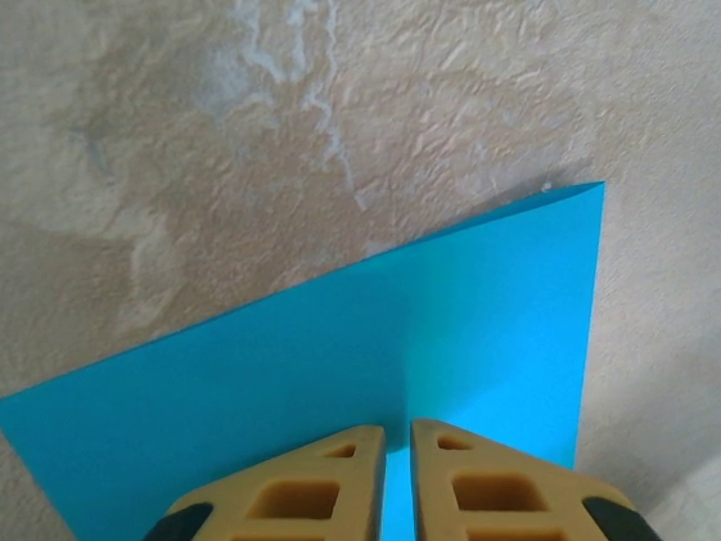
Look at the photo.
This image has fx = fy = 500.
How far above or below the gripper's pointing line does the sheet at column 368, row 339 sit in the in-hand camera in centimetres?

2.5 up

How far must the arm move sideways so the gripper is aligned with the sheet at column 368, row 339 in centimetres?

0.4 left

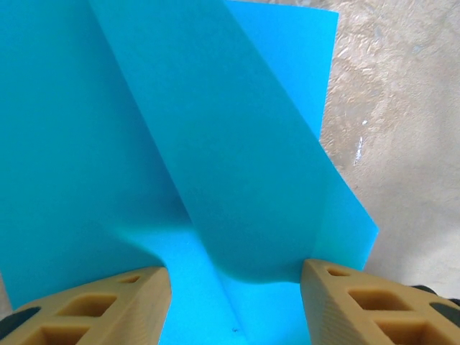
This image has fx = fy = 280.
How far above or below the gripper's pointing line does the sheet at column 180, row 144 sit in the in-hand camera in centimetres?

4.4 up

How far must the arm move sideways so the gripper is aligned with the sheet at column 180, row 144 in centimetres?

1.4 left

